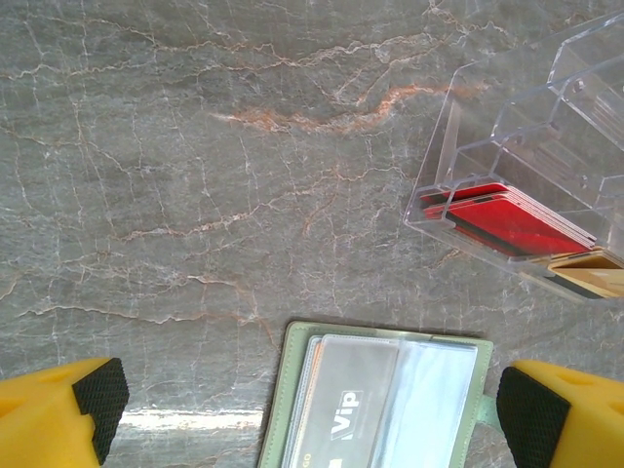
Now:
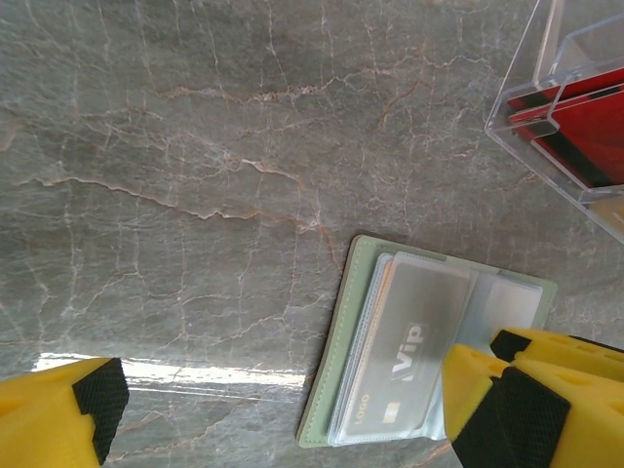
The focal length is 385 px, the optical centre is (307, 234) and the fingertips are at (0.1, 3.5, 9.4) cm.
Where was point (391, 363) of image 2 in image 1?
[329, 426]
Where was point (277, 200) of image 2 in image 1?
[219, 302]
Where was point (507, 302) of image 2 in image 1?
[441, 364]
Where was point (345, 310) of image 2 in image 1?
[284, 384]
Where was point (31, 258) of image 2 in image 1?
[28, 367]
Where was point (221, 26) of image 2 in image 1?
[165, 183]
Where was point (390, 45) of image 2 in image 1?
[307, 171]
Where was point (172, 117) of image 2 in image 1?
[130, 253]
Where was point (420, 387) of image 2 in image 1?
[361, 444]
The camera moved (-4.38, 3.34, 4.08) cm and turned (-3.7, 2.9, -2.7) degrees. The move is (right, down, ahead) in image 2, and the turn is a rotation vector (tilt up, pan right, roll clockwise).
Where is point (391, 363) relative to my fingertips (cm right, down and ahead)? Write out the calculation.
In image 1: (329, 426)
Lens distortion: small
With the camera's turn undone = (329, 426) rotated by (3.7, -2.9, 2.7) degrees = (301, 396)
Parallax in x = 301 − 391 = -90 px
Pixels from centre = 301 − 307 = -6 px
Depth = (focal length × move right − pixels from centre × move ahead) ÷ parallax = (385 × (-4.38) − (-6) × 4.08) ÷ (-90) = (-1686.3 − (-24.48)) ÷ (-90) = -1661.82 ÷ (-90) = 18.5 cm
Right of the camera = (x − centre x) × depth ÷ focal length = (391 − 307) × 18.5 ÷ 385 = 4.0 cm
Down from the camera = (y − centre y) × depth ÷ focal length = (363 − 234) × 18.5 ÷ 385 = 6.2 cm
Offset = (right, down, depth) − fingertips = (4.0, 6.2, 18.5) − (0.1, 3.5, 9.4) = (3.9, 2.7, 9.1) cm
Between the fingers? no
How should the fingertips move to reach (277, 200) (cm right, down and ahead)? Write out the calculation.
In image 1: (219, 302)
Lens distortion: small
With the camera's turn undone = (219, 302) rotated by (3.7, -2.9, 2.7) degrees = (197, 273)
Parallax in x = 197 − 277 = -80 px
Pixels from centre = 197 − 307 = -110 px
Depth = (focal length × move right − pixels from centre × move ahead) ÷ parallax = (385 × (-4.38) − (-110) × 4.08) ÷ (-80) = (-1686.3 − (-448.8)) ÷ (-80) = -1237.5 ÷ (-80) = 15.5 cm
Right of the camera = (x − centre x) × depth ÷ focal length = (277 − 307) × 15.5 ÷ 385 = -1.2 cm
Down from the camera = (y − centre y) × depth ÷ focal length = (200 − 234) × 15.5 ÷ 385 = -1.4 cm
Offset = (right, down, depth) − fingertips = (-1.2, -1.4, 15.5) − (0.1, 3.5, 9.4) = (-1.3, -4.9, 6.1) cm
Between the fingers? no
